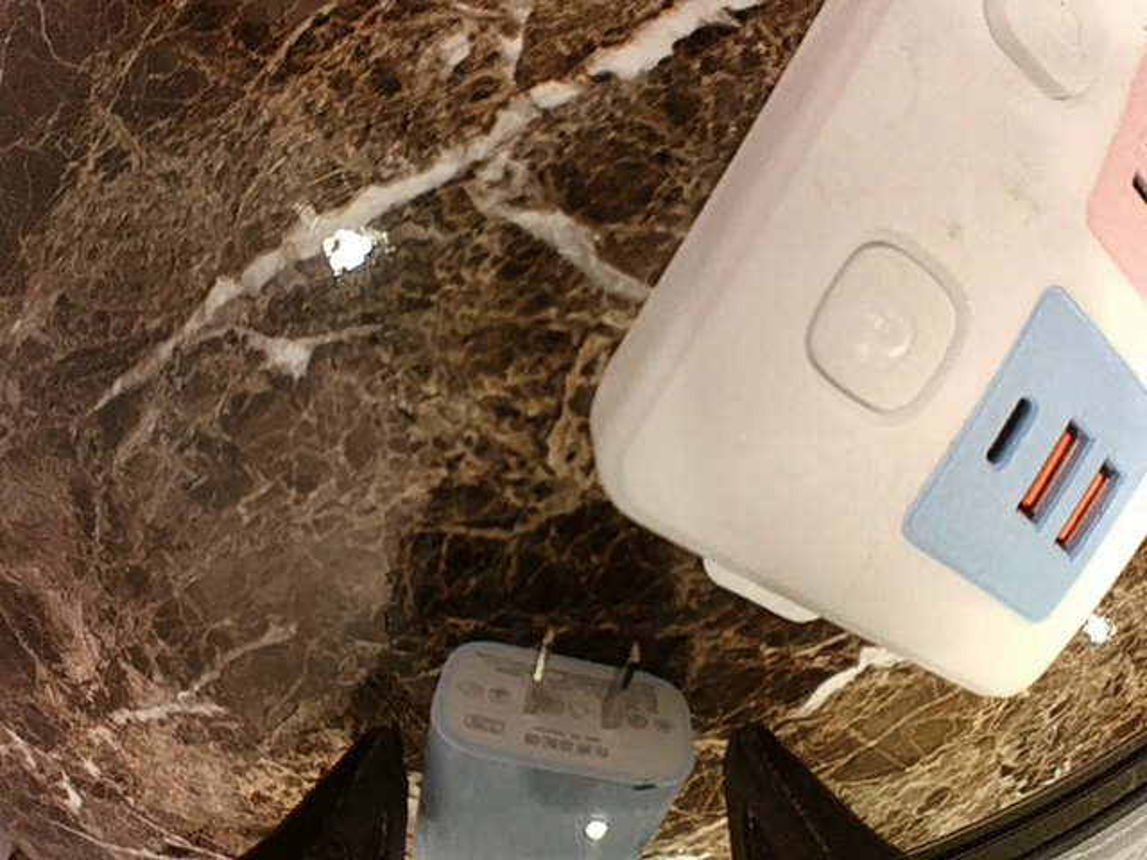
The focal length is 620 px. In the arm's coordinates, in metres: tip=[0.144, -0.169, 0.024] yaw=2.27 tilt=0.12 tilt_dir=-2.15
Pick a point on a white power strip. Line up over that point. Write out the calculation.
White power strip: at (873, 395)
Going straight down, the gripper lands at: (573, 758)
Error right in the image ≈ 0.031 m
Error up in the image ≈ 0.065 m
Image right, in the arm's axes = (cos(yaw), sin(yaw)) = (cos(2.27), sin(2.27)) = (-0.644, 0.765)
Image up, in the arm's axes = (-sin(yaw), cos(yaw)) = (-0.765, -0.644)
Move = error right × image right + error up × image up = 0.031 × (-0.644, 0.765) + 0.065 × (-0.765, -0.644) = (-0.070, -0.018) m
New position = tip + move = (0.144, -0.169) + (-0.070, -0.018) = (0.074, -0.187) m
Length of the move = √((-0.070)² + (-0.018)²) = 0.072 m
Lined up already (within 0.02 m)? 0.072 ≥ 0.02, so no
